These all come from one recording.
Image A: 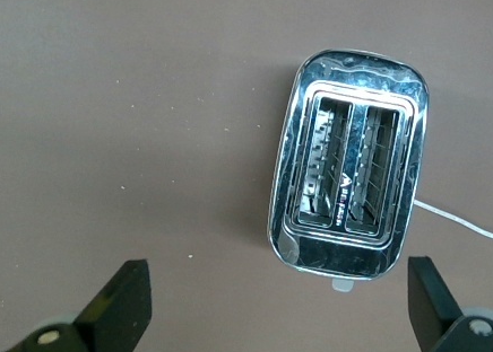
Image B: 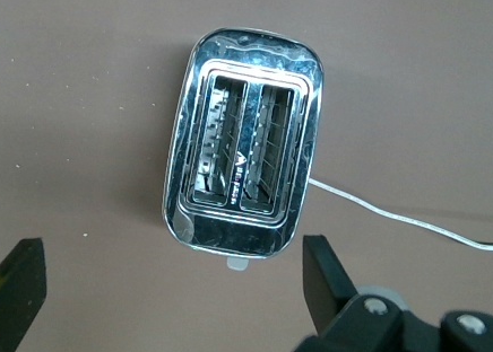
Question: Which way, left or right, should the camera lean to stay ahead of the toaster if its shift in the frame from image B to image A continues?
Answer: Right.

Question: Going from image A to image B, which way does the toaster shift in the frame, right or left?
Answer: Left.

